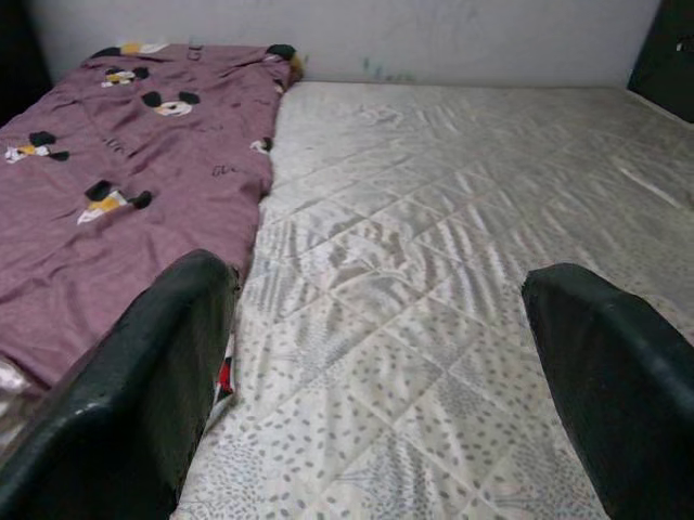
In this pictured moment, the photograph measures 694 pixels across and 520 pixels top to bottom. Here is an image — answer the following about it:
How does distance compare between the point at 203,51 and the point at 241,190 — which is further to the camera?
the point at 203,51

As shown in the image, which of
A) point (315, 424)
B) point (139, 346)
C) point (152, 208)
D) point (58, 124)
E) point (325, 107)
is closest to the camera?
point (139, 346)

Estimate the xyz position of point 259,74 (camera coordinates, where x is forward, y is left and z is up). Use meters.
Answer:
(1.267, 0.251, 0.520)

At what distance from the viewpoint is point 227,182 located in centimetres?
79.3

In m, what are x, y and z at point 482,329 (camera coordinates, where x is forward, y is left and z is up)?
(0.565, -0.173, -0.096)

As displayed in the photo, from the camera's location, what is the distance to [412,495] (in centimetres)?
40.2

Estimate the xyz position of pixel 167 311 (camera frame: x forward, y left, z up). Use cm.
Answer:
(7.0, 2.8, -0.9)

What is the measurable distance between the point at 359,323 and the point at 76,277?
383 mm

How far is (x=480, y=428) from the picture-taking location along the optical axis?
0.46 metres

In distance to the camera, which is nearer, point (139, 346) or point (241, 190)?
point (139, 346)

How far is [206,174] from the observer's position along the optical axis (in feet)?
2.71

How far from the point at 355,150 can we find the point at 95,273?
59.5cm

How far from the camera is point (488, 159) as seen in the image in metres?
0.98

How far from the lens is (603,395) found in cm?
7.4

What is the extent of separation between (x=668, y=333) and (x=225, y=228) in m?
0.67

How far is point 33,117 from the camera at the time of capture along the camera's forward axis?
40.42 inches

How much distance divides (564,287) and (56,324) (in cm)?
59.0

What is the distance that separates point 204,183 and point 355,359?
46.0cm

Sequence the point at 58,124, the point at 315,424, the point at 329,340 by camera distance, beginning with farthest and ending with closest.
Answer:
the point at 58,124, the point at 329,340, the point at 315,424

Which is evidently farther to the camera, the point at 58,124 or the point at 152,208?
the point at 58,124

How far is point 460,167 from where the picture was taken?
94.1 centimetres

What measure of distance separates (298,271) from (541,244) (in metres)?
0.40

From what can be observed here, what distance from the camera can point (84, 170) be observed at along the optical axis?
84.5cm
